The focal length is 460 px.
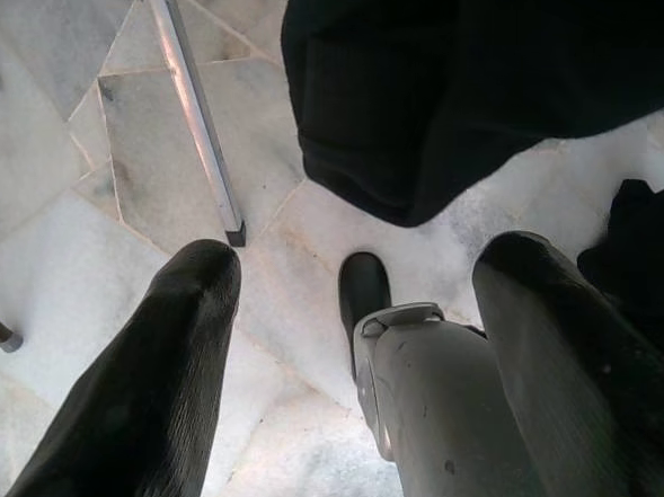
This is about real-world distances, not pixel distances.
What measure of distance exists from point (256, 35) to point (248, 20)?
0.074ft

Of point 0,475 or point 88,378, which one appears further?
point 0,475

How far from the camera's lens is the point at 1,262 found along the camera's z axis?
629mm

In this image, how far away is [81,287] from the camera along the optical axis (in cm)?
62.9

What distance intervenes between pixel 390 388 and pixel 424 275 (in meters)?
0.387

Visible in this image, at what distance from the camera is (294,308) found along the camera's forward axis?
63.0 centimetres

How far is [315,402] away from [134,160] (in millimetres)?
415

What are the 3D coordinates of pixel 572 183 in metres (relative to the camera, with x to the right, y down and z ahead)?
(0.328, -0.090, 0.627)

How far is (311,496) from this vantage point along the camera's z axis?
0.641 metres

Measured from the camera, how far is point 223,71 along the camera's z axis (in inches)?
24.21

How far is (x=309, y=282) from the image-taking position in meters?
0.629

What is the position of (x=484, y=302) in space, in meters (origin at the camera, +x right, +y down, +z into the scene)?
(0.036, 0.013, 0.109)

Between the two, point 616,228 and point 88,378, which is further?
point 616,228

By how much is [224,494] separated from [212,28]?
0.644 meters

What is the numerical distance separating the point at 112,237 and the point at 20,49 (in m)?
0.287

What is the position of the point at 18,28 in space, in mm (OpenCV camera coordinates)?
(-430, -302, 615)

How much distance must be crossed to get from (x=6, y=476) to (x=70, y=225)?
36.7 cm

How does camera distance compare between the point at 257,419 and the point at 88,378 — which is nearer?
the point at 88,378

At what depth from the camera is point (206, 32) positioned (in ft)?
2.007

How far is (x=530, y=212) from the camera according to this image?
24.67 inches

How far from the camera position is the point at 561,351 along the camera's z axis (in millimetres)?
71
